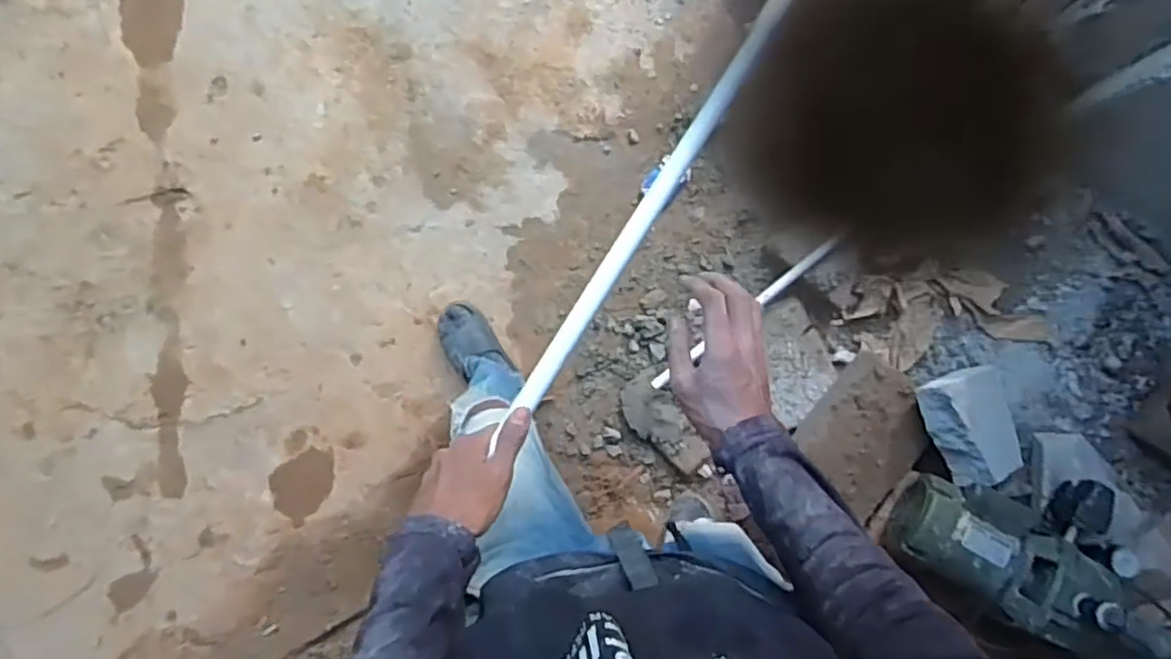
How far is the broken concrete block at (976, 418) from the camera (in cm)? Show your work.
Edge pixels: (955, 370), (989, 487)
Real span: about 22.9 cm
Span in pixels = sqrt((989 - 955)^2 + (487 - 370)^2) = 122 px
Focal length: about 720 px
Depth = focal length * real span / span in pixels = 720 * 22.9 / 122 = 135.1 cm
